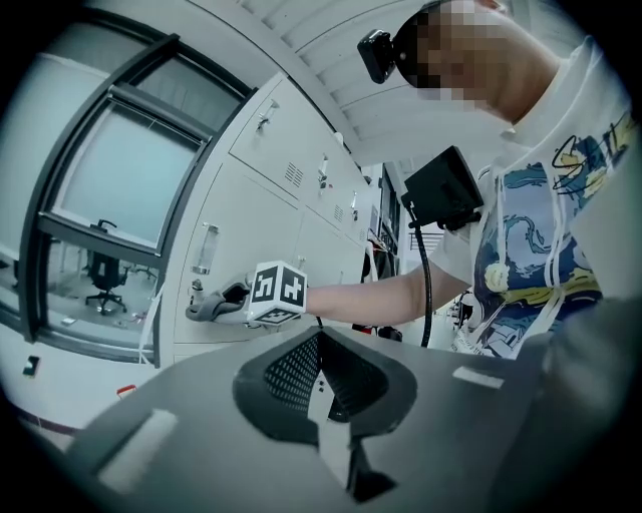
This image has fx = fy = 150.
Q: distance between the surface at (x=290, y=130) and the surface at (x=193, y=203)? 40.0 cm
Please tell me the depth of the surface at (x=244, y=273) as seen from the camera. 35.8 cm
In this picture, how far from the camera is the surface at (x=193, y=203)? 25.3 cm
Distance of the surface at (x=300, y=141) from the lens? 47.0 cm
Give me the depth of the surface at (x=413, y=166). 419.9 cm
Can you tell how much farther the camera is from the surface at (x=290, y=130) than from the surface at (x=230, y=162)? 12.8 cm
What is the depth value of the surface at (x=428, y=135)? 118.3 cm
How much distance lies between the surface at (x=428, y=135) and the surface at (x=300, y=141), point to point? 167.9 cm
